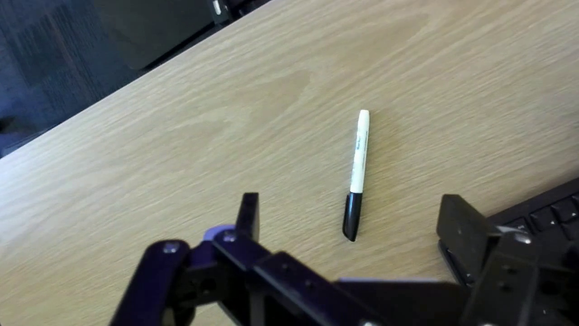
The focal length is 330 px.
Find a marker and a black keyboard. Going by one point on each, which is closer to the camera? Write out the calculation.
Marker: pixel (353, 209), depth ≈ 35.7 cm
Black keyboard: pixel (545, 215), depth ≈ 32.2 cm
Comparison: 32.2 < 35.7
Closer: black keyboard
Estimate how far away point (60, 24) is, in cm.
129.5
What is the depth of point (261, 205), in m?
0.39
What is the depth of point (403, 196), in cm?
36.0
